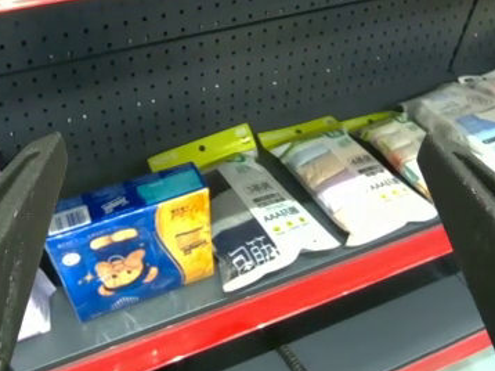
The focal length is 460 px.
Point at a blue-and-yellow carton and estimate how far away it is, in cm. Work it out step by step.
Pixel: (126, 249)
Edges: (55, 268), (209, 214)
Span in pixels = √((209 - 55)² + (268 - 214)²) = 163 px
True span ≈ 15.7 cm
Distance from the camera = focal length × true span / span in pixels = 460 × 15.7 / 163 = 44.3 cm
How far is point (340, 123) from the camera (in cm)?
72.8
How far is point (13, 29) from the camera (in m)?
0.497
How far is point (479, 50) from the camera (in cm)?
79.8
